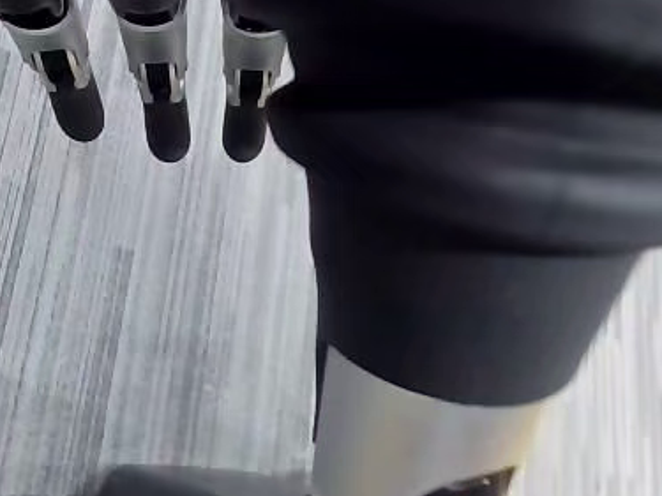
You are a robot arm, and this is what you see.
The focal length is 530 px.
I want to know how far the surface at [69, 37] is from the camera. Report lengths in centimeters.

Approximately 13.3 cm.

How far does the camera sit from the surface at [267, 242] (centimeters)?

Approximately 71.0 cm.

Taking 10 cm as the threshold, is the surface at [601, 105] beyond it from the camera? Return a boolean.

False

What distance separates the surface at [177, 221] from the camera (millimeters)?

Approximately 627 mm.

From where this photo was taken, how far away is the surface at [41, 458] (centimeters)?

Approximately 50.9 cm.

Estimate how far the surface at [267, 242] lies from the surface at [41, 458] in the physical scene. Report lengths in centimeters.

Approximately 35.7 cm.

